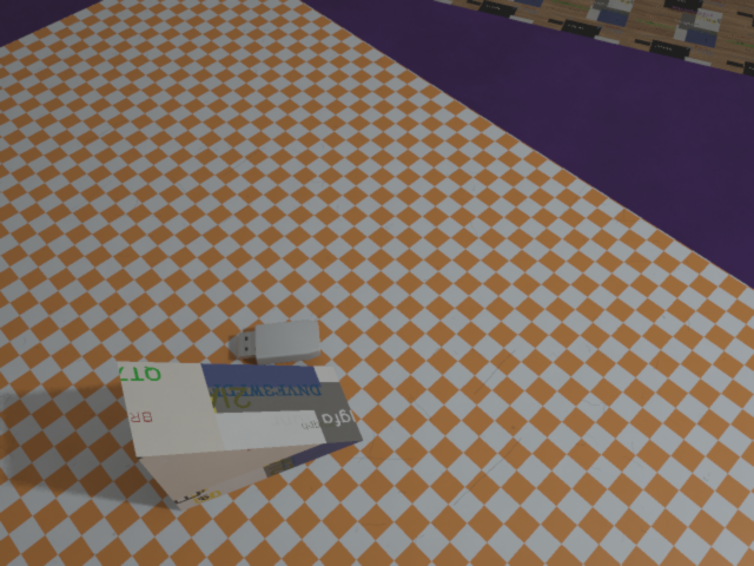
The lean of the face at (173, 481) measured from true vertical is 0°.
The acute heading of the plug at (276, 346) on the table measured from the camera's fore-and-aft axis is 84°.
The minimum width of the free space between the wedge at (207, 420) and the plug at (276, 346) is 8 mm.
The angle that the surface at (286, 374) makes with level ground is 38°.
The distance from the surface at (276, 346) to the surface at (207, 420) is 72 mm.
